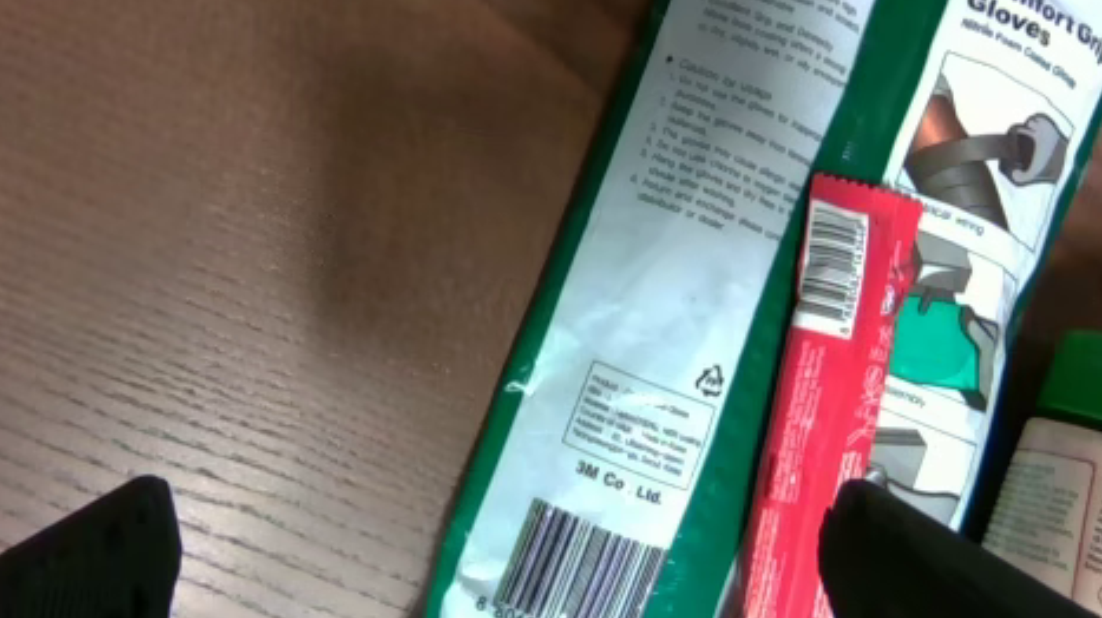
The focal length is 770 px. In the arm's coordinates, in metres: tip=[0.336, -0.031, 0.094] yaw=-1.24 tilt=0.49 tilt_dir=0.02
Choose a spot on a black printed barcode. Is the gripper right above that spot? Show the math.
Black printed barcode: at (579, 576)
Where the gripper would land: (425, 383)
Error right in the image ≈ 0.038 m
Error up in the image ≈ -0.047 m
Image right, in the arm's axes = (cos(yaw), sin(yaw)) = (cos(-1.24), sin(-1.24)) = (0.325, -0.946)
Image up, in the arm's axes = (-sin(yaw), cos(yaw)) = (0.946, 0.325)
Move = error right × image right + error up × image up = 0.038 × (0.325, -0.946) + (-0.047) × (0.946, 0.325) = (-0.032, -0.051) m
Goal = tip + move = (0.336, -0.031) + (-0.032, -0.051) = (0.304, -0.082) m
Length of the move = √((-0.032)² + (-0.051)²) = 0.060 m
Lined up (within 0.02 m)? 0.060 ≥ 0.02, so no
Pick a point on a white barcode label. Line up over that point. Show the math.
White barcode label: at (836, 225)
Where the gripper would land: (425, 383)
Error right in the image ≈ 0.102 m
Error up in the image ≈ 0.042 m
Image right, in the arm's axes = (cos(yaw), sin(yaw)) = (cos(-1.24), sin(-1.24)) = (0.325, -0.946)
Image up, in the arm's axes = (-sin(yaw), cos(yaw)) = (0.946, 0.325)
Move = error right × image right + error up × image up = 0.102 × (0.325, -0.946) + 0.042 × (0.946, 0.325) = (0.073, -0.083) m
Goal = tip + move = (0.336, -0.031) + (0.073, -0.083) = (0.409, -0.114) m
Length of the move = √(0.073² + (-0.083)²) = 0.111 m
Lined up before moving (within 0.02 m)? 0.111 ≥ 0.02, so no
